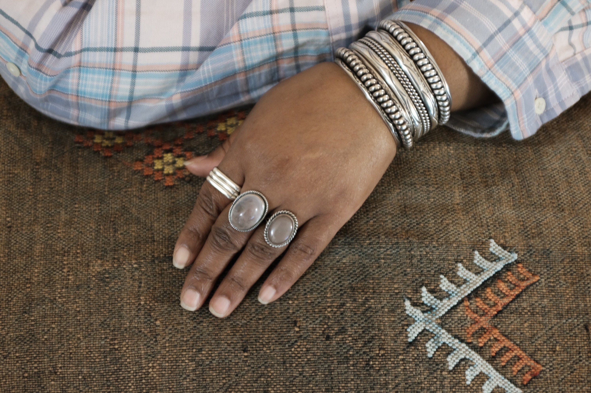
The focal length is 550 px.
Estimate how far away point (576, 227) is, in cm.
32.6
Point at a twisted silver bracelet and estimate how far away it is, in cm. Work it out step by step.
Pixel: (399, 80)
Edges: (367, 33), (432, 128)
Apparent span = sqrt((432 - 367)**2 + (128 - 33)**2) = 115 px
True span ~ 6.6 cm
Depth = focal length * true span / apparent span = 550 * 6.6 / 115 = 31.6 cm
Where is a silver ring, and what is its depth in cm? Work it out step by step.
Pixel: (244, 213)
Edges: (234, 228), (262, 194)
Apparent span = sqrt((262 - 234)**2 + (228 - 194)**2) = 44 px
True span ~ 2.4 cm
Depth = focal length * true span / apparent span = 550 * 2.4 / 44 = 30.0 cm
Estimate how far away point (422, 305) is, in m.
0.310
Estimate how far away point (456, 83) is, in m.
0.330
